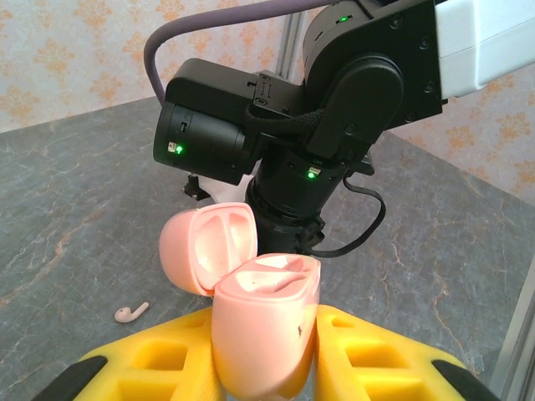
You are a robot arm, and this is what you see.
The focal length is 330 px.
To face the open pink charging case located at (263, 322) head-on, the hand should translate 0.001 meters to the left and 0.023 meters up.
